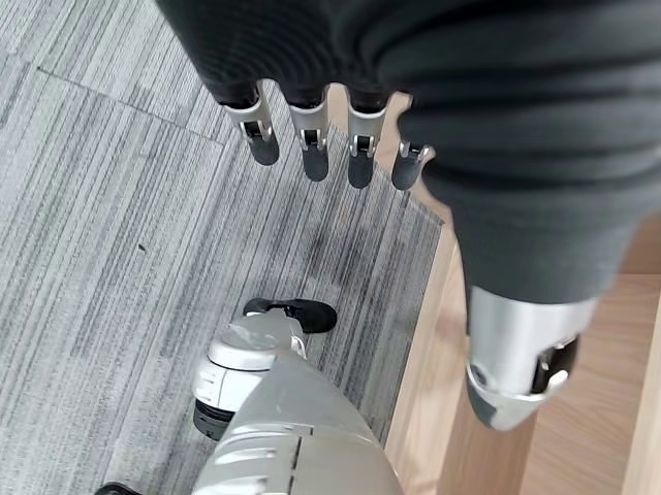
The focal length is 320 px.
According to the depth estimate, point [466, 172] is 65mm from the camera.
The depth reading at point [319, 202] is 681mm.
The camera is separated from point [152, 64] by 592mm.
